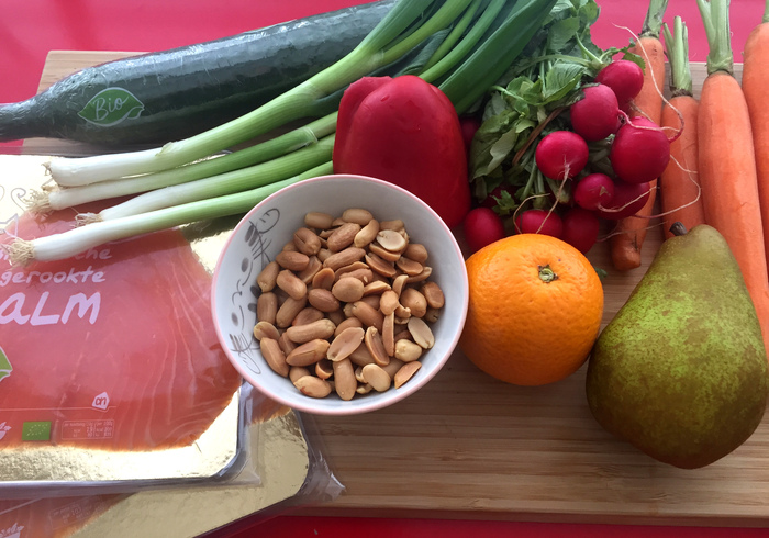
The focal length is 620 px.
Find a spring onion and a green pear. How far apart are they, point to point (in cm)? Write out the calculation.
Spring onion: pixel (146, 222), depth ≈ 34.7 cm
Green pear: pixel (682, 357), depth ≈ 27.4 cm
Gap across the image ≈ 27.4 cm
Depth gap = 34.7 − 27.4 = 7.3 cm
Straight-line distance = √(gap across the image² + depth gap²) = √(27.4² + 7.3²) = 28.4 cm
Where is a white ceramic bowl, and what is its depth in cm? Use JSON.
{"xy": [279, 232], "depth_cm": 30.5}
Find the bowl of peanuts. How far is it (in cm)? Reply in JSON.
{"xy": [338, 295], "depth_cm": 28.7}
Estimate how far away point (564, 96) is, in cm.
31.4
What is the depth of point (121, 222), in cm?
34.5
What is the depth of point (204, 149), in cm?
36.3
